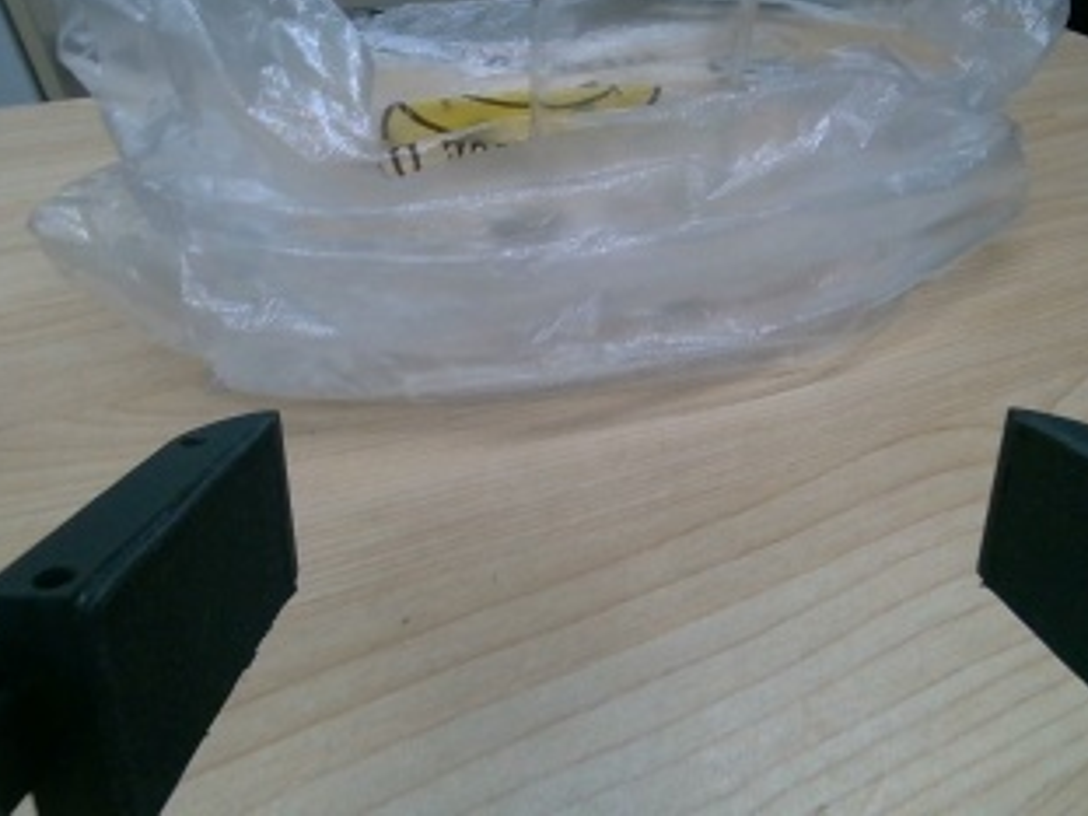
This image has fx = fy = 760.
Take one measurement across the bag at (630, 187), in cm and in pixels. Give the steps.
Actual size ~ 31.6 cm
Edges: (68, 187), (1019, 187)
Size in the image = 1019 - 68 = 951 px
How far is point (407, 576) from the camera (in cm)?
17.9
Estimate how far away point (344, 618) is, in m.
0.17
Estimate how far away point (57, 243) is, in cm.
20.8
